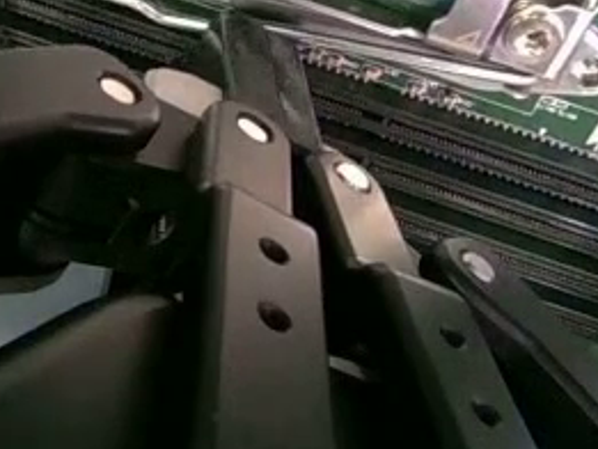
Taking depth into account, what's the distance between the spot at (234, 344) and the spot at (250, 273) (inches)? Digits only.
0.5
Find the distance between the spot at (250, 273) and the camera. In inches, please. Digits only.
3.6
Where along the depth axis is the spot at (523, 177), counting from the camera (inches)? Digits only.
6.6
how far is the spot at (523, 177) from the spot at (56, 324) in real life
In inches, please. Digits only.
4.2
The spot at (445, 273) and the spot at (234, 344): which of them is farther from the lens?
spot at (445, 273)
